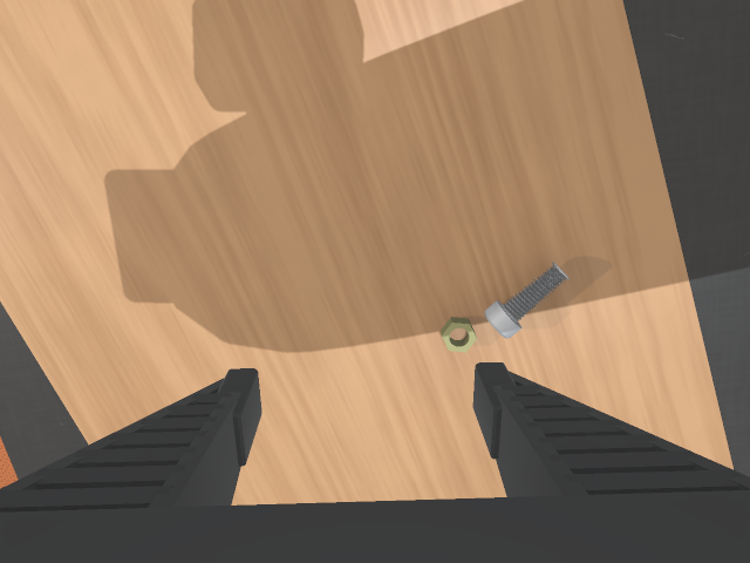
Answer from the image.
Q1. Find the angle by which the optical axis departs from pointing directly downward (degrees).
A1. 18

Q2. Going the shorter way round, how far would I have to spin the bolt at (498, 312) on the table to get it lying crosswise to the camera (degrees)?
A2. 45

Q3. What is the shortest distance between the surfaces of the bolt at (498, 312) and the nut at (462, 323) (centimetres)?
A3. 0.9

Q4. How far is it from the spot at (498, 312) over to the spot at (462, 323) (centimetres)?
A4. 2.1

